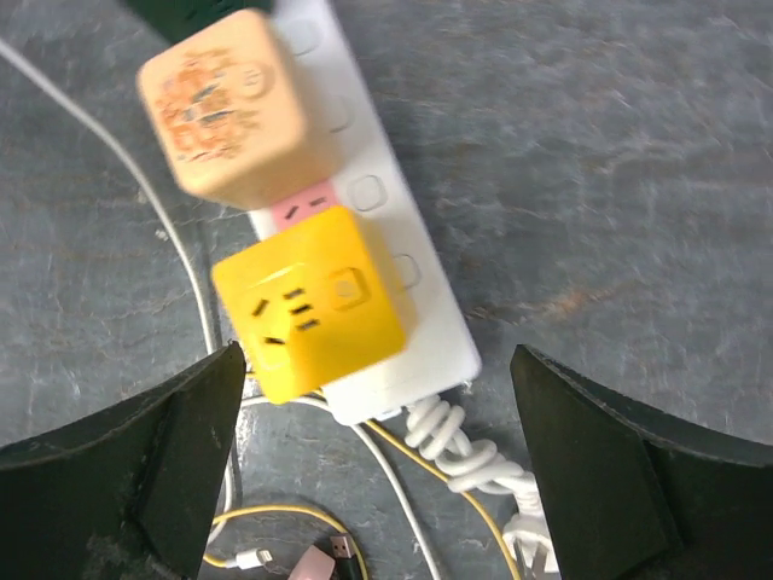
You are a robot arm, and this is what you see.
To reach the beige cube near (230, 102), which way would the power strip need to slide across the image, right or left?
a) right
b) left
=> b) left
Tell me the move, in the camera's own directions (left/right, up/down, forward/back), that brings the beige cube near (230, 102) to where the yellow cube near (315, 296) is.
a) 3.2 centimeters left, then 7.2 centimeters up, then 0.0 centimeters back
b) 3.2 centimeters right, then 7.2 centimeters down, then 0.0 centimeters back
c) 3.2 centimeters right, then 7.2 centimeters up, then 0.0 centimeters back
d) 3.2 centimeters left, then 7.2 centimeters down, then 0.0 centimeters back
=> b) 3.2 centimeters right, then 7.2 centimeters down, then 0.0 centimeters back
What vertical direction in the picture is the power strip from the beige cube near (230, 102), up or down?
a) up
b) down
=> b) down
